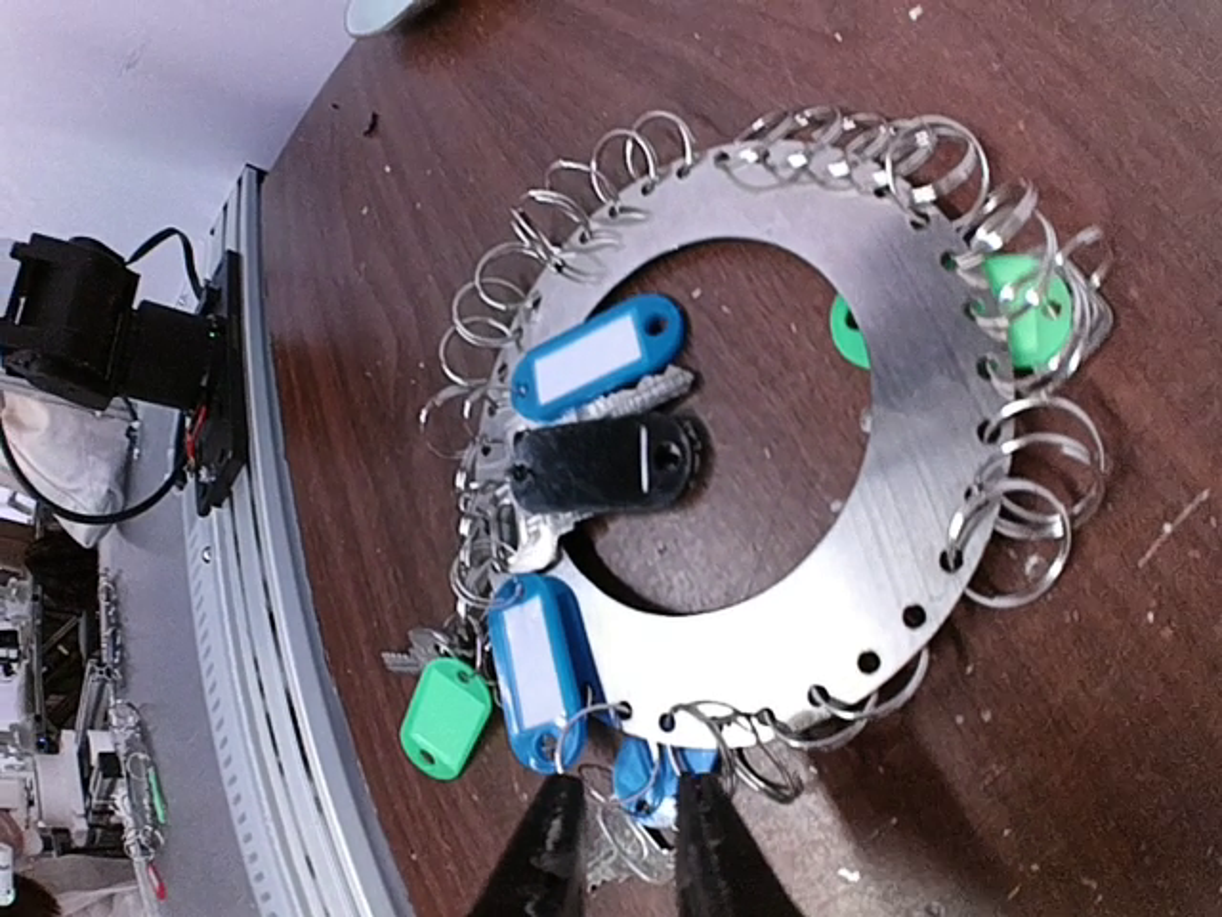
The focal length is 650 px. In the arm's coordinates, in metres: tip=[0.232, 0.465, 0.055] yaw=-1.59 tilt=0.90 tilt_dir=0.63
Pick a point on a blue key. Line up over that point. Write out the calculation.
Blue key: at (648, 763)
Where the gripper would land: (737, 761)
Error right in the picture ≈ -0.021 m
Error up in the picture ≈ -0.002 m
Picture right, in the arm's axes = (cos(yaw), sin(yaw)) = (cos(-1.59), sin(-1.59)) = (-0.019, -1.000)
Picture up, in the arm's axes = (-sin(yaw), cos(yaw)) = (1.000, -0.019)
Move = error right × picture right + error up × picture up = -0.021 × (-0.019, -1.000) + (-0.002) × (1.000, -0.019) = (-0.002, 0.021) m
New position = tip + move = (0.232, 0.465) + (-0.002, 0.021) = (0.230, 0.486) m
Distance to move = √((-0.002)² + 0.021²) = 0.021 m
Lined up before moving (within 0.02 m)? 0.021 ≥ 0.02, so no
